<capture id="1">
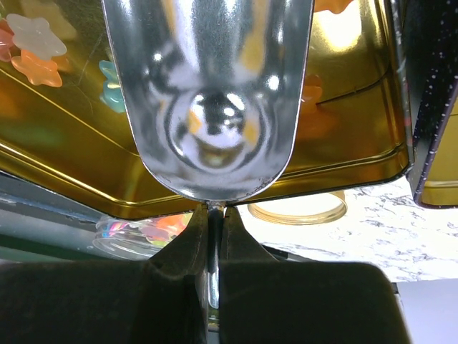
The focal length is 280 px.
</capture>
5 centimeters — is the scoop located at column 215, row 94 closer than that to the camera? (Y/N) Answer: N
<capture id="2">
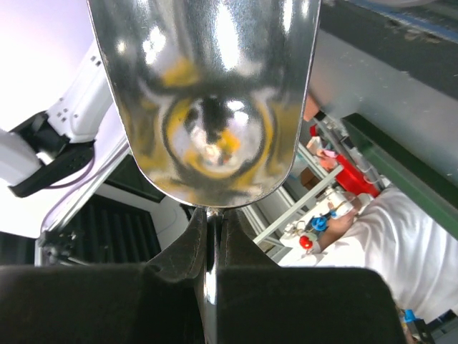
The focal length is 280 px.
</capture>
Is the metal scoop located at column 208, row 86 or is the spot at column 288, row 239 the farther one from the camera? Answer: the spot at column 288, row 239
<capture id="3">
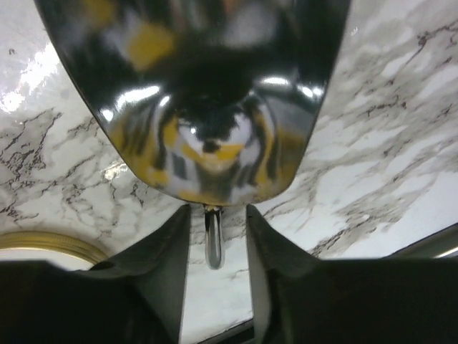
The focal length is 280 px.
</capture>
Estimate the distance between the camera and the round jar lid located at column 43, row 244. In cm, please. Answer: ~15 centimeters
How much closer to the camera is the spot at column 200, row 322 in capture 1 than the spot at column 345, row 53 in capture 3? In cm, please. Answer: 5 centimeters
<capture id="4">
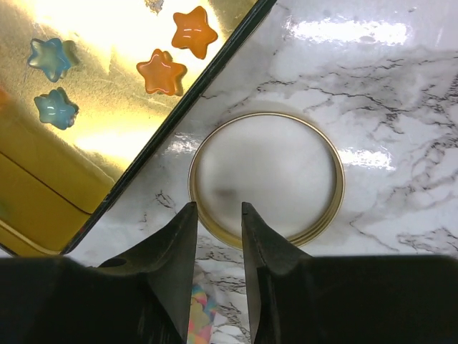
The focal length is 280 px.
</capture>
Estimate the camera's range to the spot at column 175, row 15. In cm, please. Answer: ~13 centimeters
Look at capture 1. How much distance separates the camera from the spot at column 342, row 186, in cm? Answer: ~13 centimeters
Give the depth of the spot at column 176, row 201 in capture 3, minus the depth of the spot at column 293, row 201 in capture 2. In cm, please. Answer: -194 centimeters
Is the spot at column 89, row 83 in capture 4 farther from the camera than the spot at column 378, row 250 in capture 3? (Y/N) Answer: N
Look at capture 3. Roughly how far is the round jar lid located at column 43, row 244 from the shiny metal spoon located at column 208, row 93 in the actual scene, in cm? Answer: ~12 centimeters
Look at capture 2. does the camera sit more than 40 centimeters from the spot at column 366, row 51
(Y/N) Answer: N
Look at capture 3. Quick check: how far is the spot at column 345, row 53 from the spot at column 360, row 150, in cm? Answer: ~5 centimeters
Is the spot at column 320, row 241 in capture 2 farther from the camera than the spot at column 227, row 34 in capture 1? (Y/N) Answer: Y
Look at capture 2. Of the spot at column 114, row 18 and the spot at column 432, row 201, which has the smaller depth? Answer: the spot at column 114, row 18
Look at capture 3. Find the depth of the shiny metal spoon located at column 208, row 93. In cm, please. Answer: ~10 centimeters
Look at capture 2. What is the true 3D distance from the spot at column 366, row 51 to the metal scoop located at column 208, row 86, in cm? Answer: ~22 centimeters
